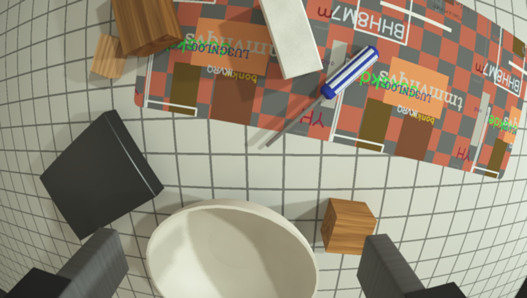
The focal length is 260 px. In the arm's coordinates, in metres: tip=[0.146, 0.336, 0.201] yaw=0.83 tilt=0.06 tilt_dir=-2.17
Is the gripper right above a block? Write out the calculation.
Block: pixel (291, 36)
Where the gripper would land: (262, 147)
Offset right in the image: about 0.025 m
Offset up in the image: about 0.107 m
Image right, in the arm's axes = (cos(yaw), sin(yaw)) = (cos(0.83), sin(0.83)) = (0.675, 0.738)
Image up, in the arm's axes = (-sin(yaw), cos(yaw)) = (-0.738, 0.675)
Move = offset right * image right + offset up * image up = 0.025 * (0.675, 0.738) + 0.107 * (-0.738, 0.675) = (-0.062, 0.091) m
Target = tip + move = (0.146, 0.336) + (-0.062, 0.091) = (0.084, 0.427) m
Length of the move = sqrt((-0.062)^2 + 0.091^2) = 0.110 m
Lined up (within 0.02 m)? 0.110 >= 0.02, so no
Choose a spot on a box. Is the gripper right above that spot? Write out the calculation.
Box: pixel (100, 176)
Where the gripper would land: (262, 147)
Offset right in the image: about -0.193 m
Offset up in the image: about -0.035 m
Image right, in the arm's axes = (cos(yaw), sin(yaw)) = (cos(0.83), sin(0.83)) = (0.675, 0.738)
Image up, in the arm's axes = (-sin(yaw), cos(yaw)) = (-0.738, 0.675)
Move = offset right * image right + offset up * image up = -0.193 * (0.675, 0.738) + (-0.035) * (-0.738, 0.675) = (-0.104, -0.166) m
Target = tip + move = (0.146, 0.336) + (-0.104, -0.166) = (0.042, 0.170) m
Length of the move = sqrt((-0.104)^2 + (-0.166)^2) = 0.196 m
Lined up (within 0.02 m)? 0.196 >= 0.02, so no
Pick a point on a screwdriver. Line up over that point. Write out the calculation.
Screwdriver: pixel (337, 82)
Where the gripper would land: (262, 147)
Offset right in the image: about 0.072 m
Offset up in the image: about 0.070 m
Image right, in the arm's axes = (cos(yaw), sin(yaw)) = (cos(0.83), sin(0.83)) = (0.675, 0.738)
Image up, in the arm's axes = (-sin(yaw), cos(yaw)) = (-0.738, 0.675)
Move = offset right * image right + offset up * image up = 0.072 * (0.675, 0.738) + 0.070 * (-0.738, 0.675) = (-0.003, 0.100) m
Target = tip + move = (0.146, 0.336) + (-0.003, 0.100) = (0.143, 0.436) m
Length of the move = sqrt((-0.003)^2 + 0.100^2) = 0.100 m
Already lined up (within 0.02 m)? 0.100 >= 0.02, so no
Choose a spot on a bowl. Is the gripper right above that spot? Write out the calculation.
Bowl: pixel (230, 253)
Where the gripper would land: (262, 147)
Offset right in the image: about -0.039 m
Offset up in the image: about -0.139 m
Image right, in the arm's axes = (cos(yaw), sin(yaw)) = (cos(0.83), sin(0.83)) = (0.675, 0.738)
Image up, in the arm's axes = (-sin(yaw), cos(yaw)) = (-0.738, 0.675)
Move = offset right * image right + offset up * image up = -0.039 * (0.675, 0.738) + (-0.139) * (-0.738, 0.675) = (0.076, -0.123) m
Target = tip + move = (0.146, 0.336) + (0.076, -0.123) = (0.222, 0.213) m
Length of the move = sqrt(0.076^2 + (-0.123)^2) = 0.145 m
Lined up (within 0.02 m)? 0.145 >= 0.02, so no
